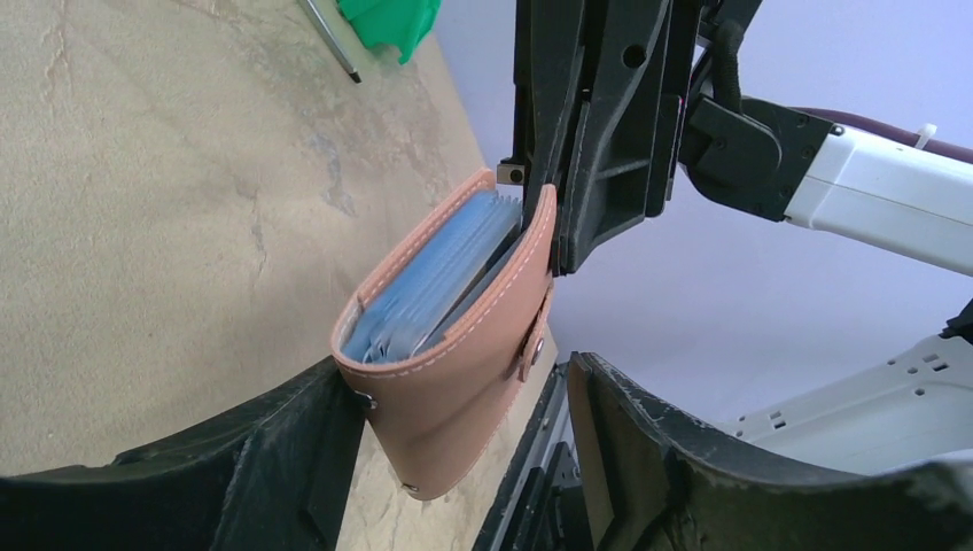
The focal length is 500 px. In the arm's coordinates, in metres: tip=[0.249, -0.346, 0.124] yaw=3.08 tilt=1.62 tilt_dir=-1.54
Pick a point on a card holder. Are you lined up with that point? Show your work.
Card holder: pixel (441, 381)
Where the gripper would land if lowered vertically: (468, 359)
Error right in the picture: about -0.021 m
Error up in the picture: about -0.025 m
Picture right, in the arm's axes = (cos(yaw), sin(yaw)) = (cos(3.08), sin(3.08)) = (-0.998, 0.062)
Picture up, in the arm's axes = (-sin(yaw), cos(yaw)) = (-0.062, -0.998)
Move = error right * picture right + error up * picture up = -0.021 * (-0.998, 0.062) + (-0.025) * (-0.062, -0.998) = (0.023, 0.024) m
New position = tip + move = (0.249, -0.346) + (0.023, 0.024) = (0.272, -0.322) m
Length of the move = sqrt(0.023^2 + 0.024^2) = 0.033 m
Lined up (within 0.02 m)? 0.033 >= 0.02, so no
